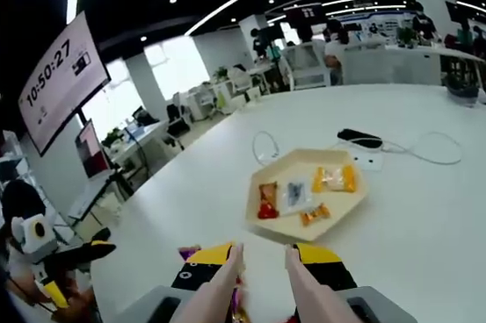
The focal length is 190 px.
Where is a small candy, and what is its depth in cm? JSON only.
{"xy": [320, 212], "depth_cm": 26.7}
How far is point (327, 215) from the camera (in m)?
0.258
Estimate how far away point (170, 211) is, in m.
0.417
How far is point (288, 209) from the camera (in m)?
0.295
